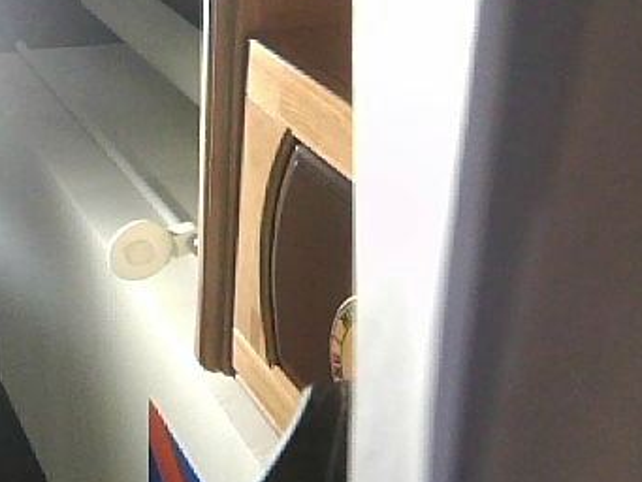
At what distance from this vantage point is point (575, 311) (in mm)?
146

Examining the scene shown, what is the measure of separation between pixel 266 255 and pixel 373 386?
0.999 meters

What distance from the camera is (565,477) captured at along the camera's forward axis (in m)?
0.149

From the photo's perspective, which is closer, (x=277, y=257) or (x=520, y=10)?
(x=520, y=10)

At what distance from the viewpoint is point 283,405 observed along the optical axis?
1.151 metres

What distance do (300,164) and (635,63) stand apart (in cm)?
82.7

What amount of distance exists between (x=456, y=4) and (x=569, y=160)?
0.292 feet

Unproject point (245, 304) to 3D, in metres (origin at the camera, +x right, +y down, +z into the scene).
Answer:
(-0.096, 0.080, 1.205)

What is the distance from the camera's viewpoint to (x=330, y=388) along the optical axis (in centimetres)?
11.6

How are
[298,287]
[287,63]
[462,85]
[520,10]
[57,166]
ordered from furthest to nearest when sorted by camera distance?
[57,166], [298,287], [287,63], [520,10], [462,85]

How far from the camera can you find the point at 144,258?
1.501 meters

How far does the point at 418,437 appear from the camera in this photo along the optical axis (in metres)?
0.102

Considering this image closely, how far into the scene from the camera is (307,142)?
36.75 inches

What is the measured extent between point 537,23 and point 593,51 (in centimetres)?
3.3

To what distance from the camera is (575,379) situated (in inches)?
6.00

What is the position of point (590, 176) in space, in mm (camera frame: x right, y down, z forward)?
(44, -11, 152)

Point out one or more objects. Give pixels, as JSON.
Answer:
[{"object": "white cabinet", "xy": [76, 360]}]
